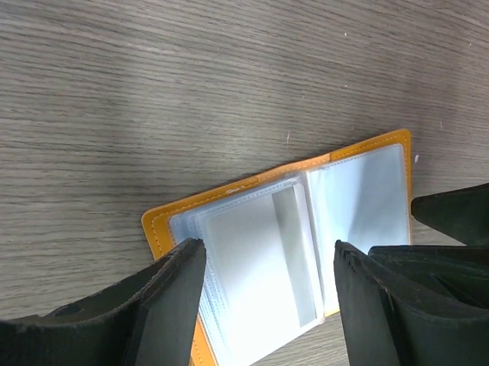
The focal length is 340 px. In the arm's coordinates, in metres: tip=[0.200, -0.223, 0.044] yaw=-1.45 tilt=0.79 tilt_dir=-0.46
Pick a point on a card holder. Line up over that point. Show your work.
Card holder: pixel (270, 227)
Where the gripper would land: (248, 236)
Error right in the picture: about 0.011 m
Error up in the picture: about 0.003 m
Picture right, in the arm's axes = (cos(yaw), sin(yaw)) = (cos(-1.45), sin(-1.45)) = (0.121, -0.993)
Picture up, in the arm's axes = (-sin(yaw), cos(yaw)) = (0.993, 0.121)
Move = error right * picture right + error up * picture up = 0.011 * (0.121, -0.993) + 0.003 * (0.993, 0.121) = (0.004, -0.011) m
New position = tip + move = (0.200, -0.223) + (0.004, -0.011) = (0.204, -0.234) m
Distance to move = sqrt(0.004^2 + (-0.011)^2) = 0.012 m
Lined up already (within 0.02 m)? 0.012 < 0.02, so yes
